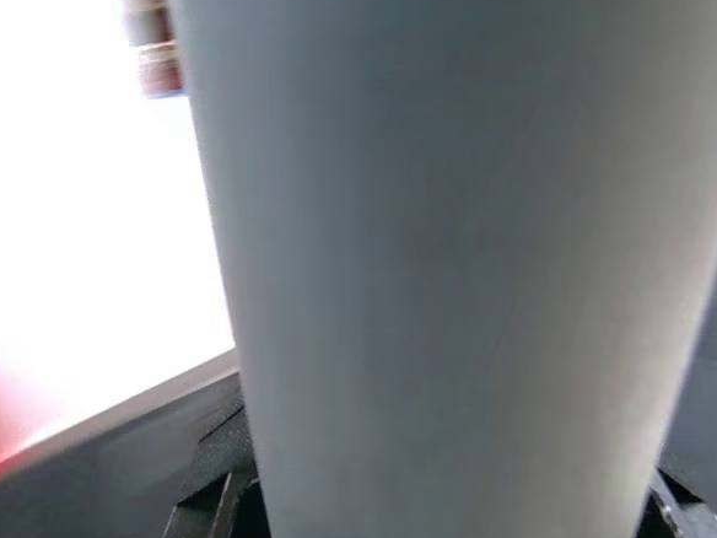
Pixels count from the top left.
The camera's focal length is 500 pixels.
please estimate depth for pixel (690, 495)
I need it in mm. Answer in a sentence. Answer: The z-distance from the camera to pixel (690, 495) is 65 mm.
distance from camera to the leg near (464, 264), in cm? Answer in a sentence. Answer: The distance between the lens and the leg near (464, 264) is 4.4 cm.
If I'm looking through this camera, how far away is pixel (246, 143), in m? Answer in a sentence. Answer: Relative to the camera, pixel (246, 143) sits at a depth of 0.046 m.
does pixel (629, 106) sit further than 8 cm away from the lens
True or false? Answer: False.
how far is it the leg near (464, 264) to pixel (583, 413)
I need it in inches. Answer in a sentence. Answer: The vector from the leg near (464, 264) to pixel (583, 413) has a length of 0.9 in.
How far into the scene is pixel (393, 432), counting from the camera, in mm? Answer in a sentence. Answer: From the lens, pixel (393, 432) is about 53 mm away.
